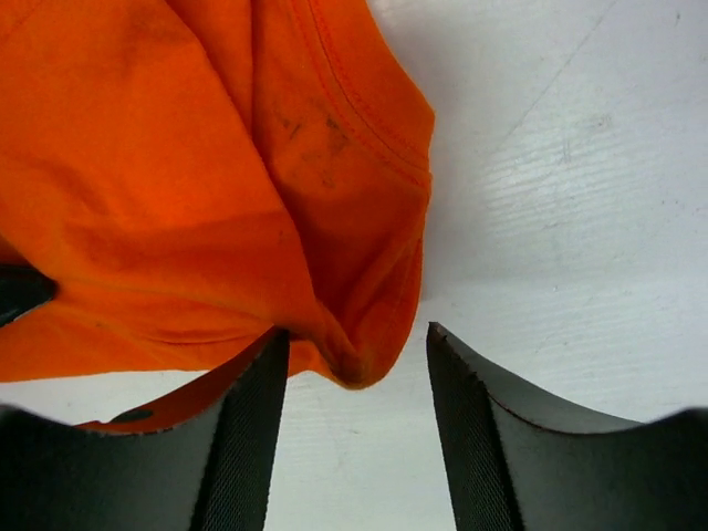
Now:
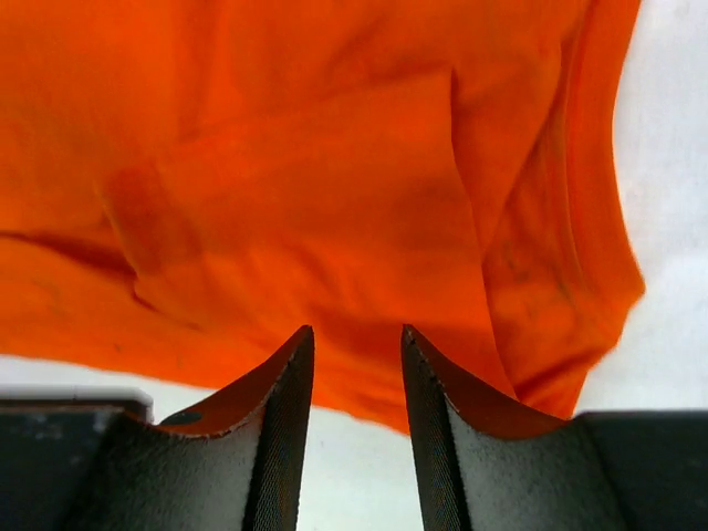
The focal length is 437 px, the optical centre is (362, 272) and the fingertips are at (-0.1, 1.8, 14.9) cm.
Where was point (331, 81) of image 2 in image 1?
out of view
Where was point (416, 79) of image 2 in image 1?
out of view
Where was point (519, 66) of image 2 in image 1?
out of view
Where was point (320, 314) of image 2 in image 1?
[88, 239]
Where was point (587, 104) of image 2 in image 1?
out of view
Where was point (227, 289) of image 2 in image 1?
out of view
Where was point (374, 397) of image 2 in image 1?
[178, 329]
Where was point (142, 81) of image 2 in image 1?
out of view
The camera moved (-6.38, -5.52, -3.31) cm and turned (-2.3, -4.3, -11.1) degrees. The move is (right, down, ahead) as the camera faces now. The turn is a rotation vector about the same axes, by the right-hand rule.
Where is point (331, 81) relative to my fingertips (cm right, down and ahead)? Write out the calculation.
In image 1: out of view, so can't triangulate
Depth ≈ 15.5 cm
Right of the camera = (x − centre x) × depth / focal length = (331 − 362) × 15.5 / 437 = -1.1 cm
Down from the camera = (y − centre y) × depth / focal length = (81 − 272) × 15.5 / 437 = -6.8 cm
Offset = (right, down, depth) − fingertips = (-1.1, -6.8, 15.5) − (-0.1, 1.8, 14.9) = (-1.0, -8.6, 0.6) cm
If I closed now, would that point be between the fingertips? no
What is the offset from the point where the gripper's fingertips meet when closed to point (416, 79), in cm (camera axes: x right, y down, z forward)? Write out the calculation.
In image 1: out of view, so can't triangulate
Depth ≈ 14.3 cm
Right of the camera = (x − centre x) × depth / focal length = (416 − 362) × 14.3 / 437 = 1.8 cm
Down from the camera = (y − centre y) × depth / focal length = (79 − 272) × 14.3 / 437 = -6.3 cm
Offset = (right, down, depth) − fingertips = (1.8, -6.3, 14.3) − (-0.1, 1.8, 14.9) = (1.9, -8.1, -0.6) cm
If I closed now, would that point be between the fingertips? no
